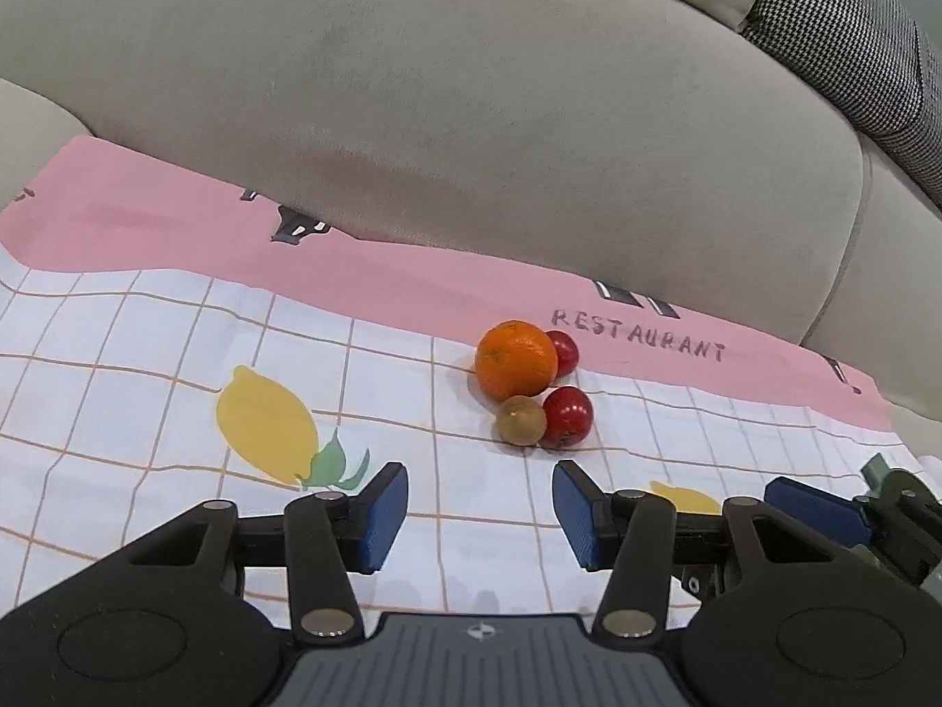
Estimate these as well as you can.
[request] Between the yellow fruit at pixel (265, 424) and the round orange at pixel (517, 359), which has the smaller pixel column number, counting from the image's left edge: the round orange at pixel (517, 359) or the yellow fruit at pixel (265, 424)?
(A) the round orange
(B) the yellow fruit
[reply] B
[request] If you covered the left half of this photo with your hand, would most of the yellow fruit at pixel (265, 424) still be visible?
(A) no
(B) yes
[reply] A
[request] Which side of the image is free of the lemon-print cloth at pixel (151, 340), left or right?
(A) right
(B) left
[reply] A
